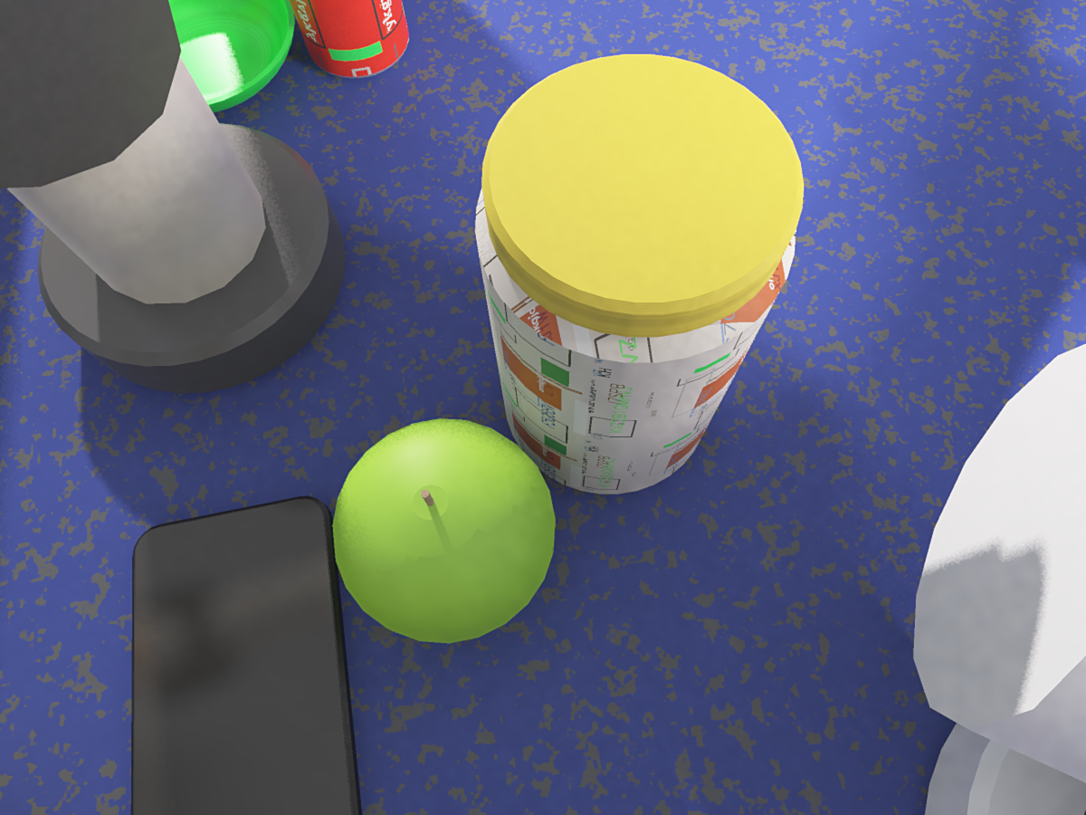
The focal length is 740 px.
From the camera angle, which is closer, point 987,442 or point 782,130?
point 782,130

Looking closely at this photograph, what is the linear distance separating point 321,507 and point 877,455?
22.5 centimetres

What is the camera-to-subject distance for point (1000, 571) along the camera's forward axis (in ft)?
0.642

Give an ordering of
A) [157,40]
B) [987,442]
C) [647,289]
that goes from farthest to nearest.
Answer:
1. [987,442]
2. [157,40]
3. [647,289]

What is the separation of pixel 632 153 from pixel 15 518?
284 mm

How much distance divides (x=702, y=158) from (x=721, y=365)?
0.054m

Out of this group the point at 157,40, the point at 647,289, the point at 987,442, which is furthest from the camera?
the point at 987,442

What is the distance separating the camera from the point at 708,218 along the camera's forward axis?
0.174m

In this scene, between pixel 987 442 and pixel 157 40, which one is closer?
pixel 157 40

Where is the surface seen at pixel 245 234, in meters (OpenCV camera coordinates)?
(-0.118, -0.069, 0.295)

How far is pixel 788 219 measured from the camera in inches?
6.83

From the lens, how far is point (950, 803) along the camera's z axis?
23.9cm

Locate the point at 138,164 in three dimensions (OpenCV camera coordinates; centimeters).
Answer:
(-12.8, -7.7, 23.5)

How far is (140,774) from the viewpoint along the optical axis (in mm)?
257

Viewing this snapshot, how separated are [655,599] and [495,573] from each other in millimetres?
83

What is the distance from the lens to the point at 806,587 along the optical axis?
0.934ft

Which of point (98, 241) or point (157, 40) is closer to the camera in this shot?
point (157, 40)

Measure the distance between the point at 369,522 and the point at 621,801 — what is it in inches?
5.24

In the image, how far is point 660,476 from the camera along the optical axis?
28.7 cm

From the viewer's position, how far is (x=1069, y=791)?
226 millimetres

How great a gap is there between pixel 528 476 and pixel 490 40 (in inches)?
10.43

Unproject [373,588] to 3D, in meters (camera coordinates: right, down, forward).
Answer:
(-0.053, 0.056, 0.230)

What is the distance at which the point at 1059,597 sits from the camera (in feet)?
0.545
